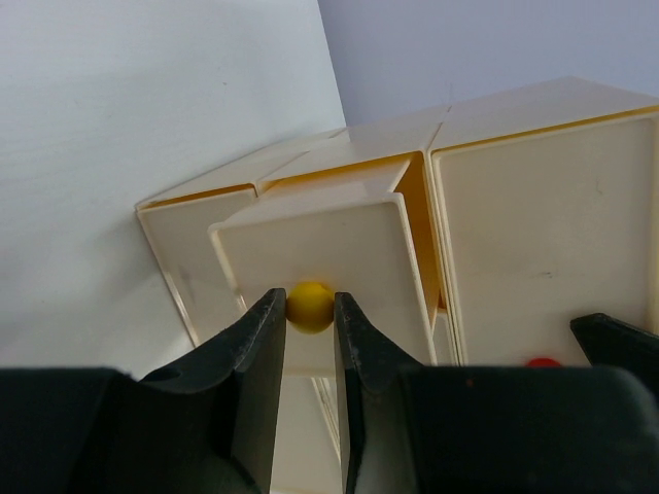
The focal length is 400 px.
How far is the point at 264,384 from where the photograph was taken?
0.102m

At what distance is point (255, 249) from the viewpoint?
149 mm

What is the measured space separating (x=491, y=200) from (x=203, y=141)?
7.91 inches

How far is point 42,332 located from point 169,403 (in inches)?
6.41

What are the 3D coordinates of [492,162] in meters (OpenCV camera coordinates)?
(0.067, -0.037, 0.160)

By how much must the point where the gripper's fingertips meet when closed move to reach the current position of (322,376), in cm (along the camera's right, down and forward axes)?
(0.4, 3.3, 1.5)

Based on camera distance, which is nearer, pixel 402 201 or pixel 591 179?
pixel 402 201

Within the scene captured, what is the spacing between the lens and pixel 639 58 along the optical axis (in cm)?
48.7

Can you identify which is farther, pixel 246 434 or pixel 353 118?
pixel 353 118

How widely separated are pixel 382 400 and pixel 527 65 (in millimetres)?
608

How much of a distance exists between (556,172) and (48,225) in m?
0.214

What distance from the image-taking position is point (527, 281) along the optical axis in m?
0.175

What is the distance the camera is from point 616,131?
0.464 feet

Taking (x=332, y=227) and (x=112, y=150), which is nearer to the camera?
(x=332, y=227)

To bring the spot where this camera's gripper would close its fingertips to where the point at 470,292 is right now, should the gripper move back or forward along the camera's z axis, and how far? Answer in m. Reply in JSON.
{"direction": "forward", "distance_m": 0.036}

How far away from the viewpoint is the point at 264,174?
0.685 ft

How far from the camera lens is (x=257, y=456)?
0.317 feet

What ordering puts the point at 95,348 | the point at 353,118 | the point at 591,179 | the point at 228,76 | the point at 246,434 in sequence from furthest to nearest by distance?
the point at 353,118 > the point at 228,76 > the point at 95,348 > the point at 591,179 > the point at 246,434

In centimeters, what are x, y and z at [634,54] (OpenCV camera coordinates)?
(37.8, -24.4, 48.7)

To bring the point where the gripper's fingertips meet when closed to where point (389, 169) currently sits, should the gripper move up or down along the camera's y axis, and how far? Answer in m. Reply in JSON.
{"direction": "up", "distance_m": 0.051}

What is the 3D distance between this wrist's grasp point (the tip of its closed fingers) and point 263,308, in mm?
31

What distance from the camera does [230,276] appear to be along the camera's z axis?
0.156 m

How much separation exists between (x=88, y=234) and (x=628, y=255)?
0.238 meters

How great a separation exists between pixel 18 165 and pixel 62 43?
0.067 meters

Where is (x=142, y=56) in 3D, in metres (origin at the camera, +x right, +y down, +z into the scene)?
(-0.108, -0.117, 0.236)

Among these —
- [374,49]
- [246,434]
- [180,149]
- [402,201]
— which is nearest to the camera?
[246,434]

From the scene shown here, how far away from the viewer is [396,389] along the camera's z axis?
0.132ft
